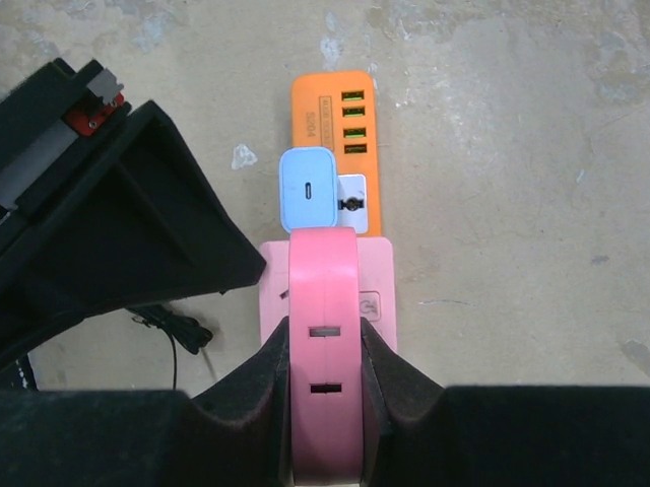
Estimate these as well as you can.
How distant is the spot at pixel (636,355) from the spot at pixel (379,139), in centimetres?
20.7 centimetres
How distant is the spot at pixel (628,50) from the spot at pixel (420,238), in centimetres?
17.8 centimetres
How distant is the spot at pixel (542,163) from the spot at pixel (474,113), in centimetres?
5.3 centimetres
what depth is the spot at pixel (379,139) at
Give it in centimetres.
28.4 centimetres
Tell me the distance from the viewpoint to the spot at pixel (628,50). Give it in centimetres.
27.5 centimetres
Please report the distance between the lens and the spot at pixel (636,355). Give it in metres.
0.263 metres
